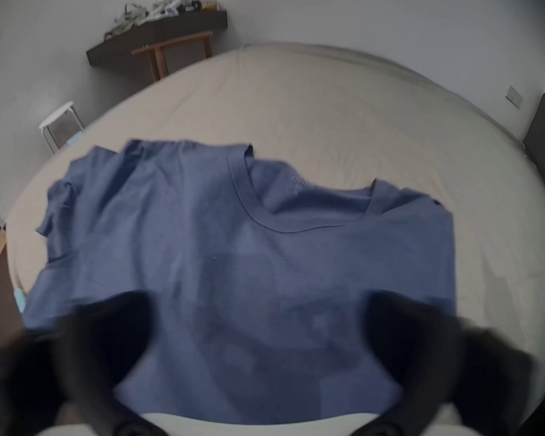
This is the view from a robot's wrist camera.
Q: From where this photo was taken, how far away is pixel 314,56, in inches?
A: I'd estimate 25.8 inches.
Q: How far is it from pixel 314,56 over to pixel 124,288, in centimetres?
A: Around 97.7 centimetres.
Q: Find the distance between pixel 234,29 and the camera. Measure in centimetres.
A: It's 89.3 centimetres away.
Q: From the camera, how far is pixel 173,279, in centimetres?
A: 15.3 centimetres from the camera.
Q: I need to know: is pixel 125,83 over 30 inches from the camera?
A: yes
